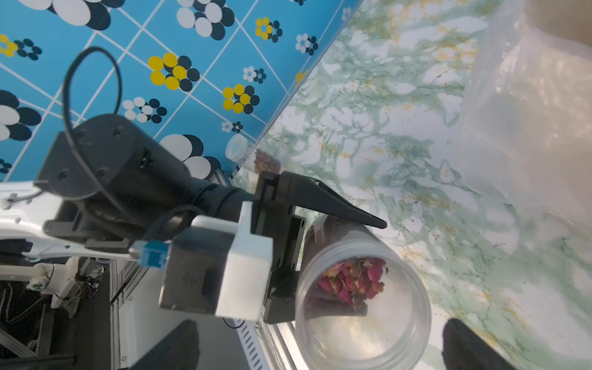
please estimate depth for point (42, 15)
I need it in m. Format: JSON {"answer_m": 0.466}
Okay, point (105, 176) versus point (476, 352): which one's closer to the camera? Format: JSON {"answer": "point (476, 352)"}
I need to know which is nearer the camera, point (288, 46) or point (236, 2). Format: JSON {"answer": "point (236, 2)"}
